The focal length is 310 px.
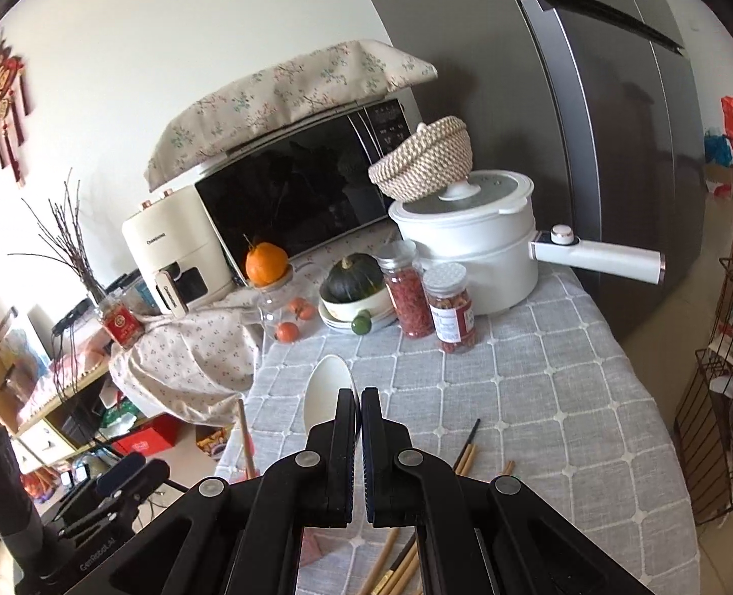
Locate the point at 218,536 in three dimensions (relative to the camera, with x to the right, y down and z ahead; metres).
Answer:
(-0.034, 0.054, 0.049)

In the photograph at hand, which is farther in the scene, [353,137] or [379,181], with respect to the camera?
[353,137]

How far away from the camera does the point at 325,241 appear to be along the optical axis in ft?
2.115

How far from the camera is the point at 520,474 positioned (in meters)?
0.250

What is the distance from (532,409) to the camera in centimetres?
30.6

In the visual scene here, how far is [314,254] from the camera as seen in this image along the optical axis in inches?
25.68

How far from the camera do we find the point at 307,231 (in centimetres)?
62.3

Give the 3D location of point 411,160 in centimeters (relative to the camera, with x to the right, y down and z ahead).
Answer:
(6.2, -18.9, 39.7)

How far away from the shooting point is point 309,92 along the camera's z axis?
484 mm

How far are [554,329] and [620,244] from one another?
26.9 centimetres

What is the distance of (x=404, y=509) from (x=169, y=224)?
0.717m

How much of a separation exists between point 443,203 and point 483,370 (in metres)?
0.242

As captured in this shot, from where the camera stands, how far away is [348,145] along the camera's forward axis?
0.563 meters

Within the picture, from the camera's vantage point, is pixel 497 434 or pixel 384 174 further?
pixel 384 174

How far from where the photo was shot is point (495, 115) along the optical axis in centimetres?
53.4

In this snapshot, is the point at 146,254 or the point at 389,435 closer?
the point at 389,435

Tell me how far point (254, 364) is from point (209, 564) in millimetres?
720
